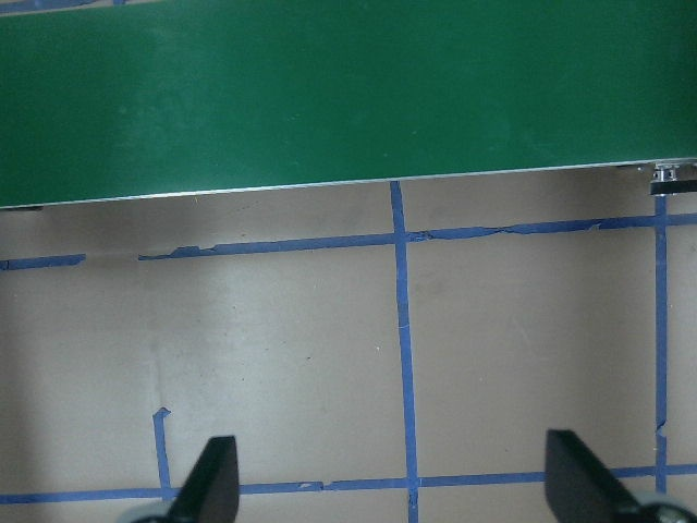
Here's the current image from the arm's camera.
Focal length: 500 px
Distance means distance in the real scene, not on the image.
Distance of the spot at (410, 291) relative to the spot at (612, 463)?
Approximately 25.8 centimetres
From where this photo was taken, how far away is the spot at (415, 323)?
Approximately 48.0 centimetres
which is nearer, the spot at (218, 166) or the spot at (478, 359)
The spot at (218, 166)
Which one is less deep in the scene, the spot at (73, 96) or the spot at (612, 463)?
The spot at (73, 96)
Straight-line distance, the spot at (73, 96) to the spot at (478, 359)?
Approximately 41.7 centimetres
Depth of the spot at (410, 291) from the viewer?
Approximately 47.7 centimetres
